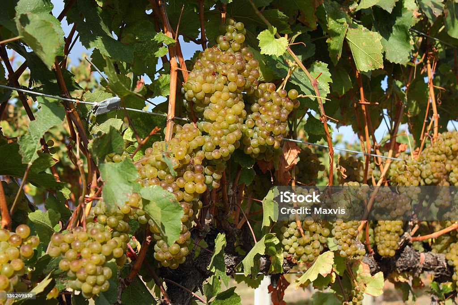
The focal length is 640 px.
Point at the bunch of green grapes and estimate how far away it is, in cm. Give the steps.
Pixel: (222, 91)
Opposite edges: (213, 158), (231, 19)
Size in the image = sqrt((231 - 213)**2 + (158 - 19)**2) = 140 px
True size ~ 20.4 cm
Depth = focal length * true size / size in the image = 640 * 20.4 / 140 = 93.3 cm
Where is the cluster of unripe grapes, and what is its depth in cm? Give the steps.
Pixel: (88, 256)
Opposite edges: (50, 255), (124, 252)
Size in the image = sqrt((124 - 50)**2 + (255 - 252)**2) = 74 px
True size ~ 8.7 cm
Depth = focal length * true size / size in the image = 640 * 8.7 / 74 = 75.2 cm
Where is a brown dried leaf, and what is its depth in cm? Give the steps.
Pixel: (287, 162)
Opposite edges: (281, 184), (292, 142)
Size in the image = sqrt((292 - 281)**2 + (184 - 142)**2) = 43 px
True size ~ 7.8 cm
Depth = focal length * true size / size in the image = 640 * 7.8 / 43 = 116.1 cm
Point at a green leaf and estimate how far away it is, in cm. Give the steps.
Pixel: (40, 128)
Opposite edges: (22, 160), (54, 102)
Size in the image = sqrt((54 - 22)**2 + (160 - 102)**2) = 66 px
True size ~ 8.4 cm
Depth = focal length * true size / size in the image = 640 * 8.4 / 66 = 81.5 cm
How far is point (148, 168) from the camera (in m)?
0.864
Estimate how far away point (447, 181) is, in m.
1.299
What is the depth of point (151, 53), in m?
0.945
